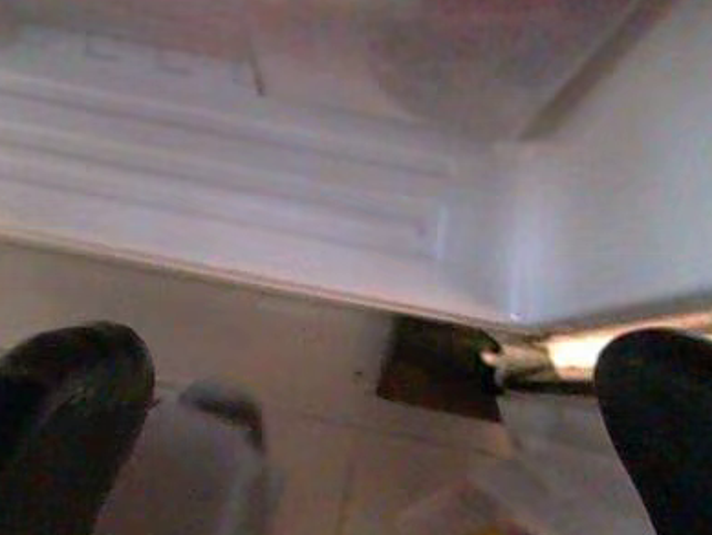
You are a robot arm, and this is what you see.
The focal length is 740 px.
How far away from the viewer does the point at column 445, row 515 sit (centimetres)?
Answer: Approximately 57.9cm.
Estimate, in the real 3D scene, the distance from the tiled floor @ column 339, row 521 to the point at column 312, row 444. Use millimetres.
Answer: Approximately 64mm.
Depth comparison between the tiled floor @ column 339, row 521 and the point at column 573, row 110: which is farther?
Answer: The tiled floor @ column 339, row 521.
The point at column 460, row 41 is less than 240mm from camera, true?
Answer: No.
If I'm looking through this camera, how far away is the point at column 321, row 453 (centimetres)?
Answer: Approximately 58.0cm.
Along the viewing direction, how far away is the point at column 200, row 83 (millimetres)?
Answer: Approximately 491mm.
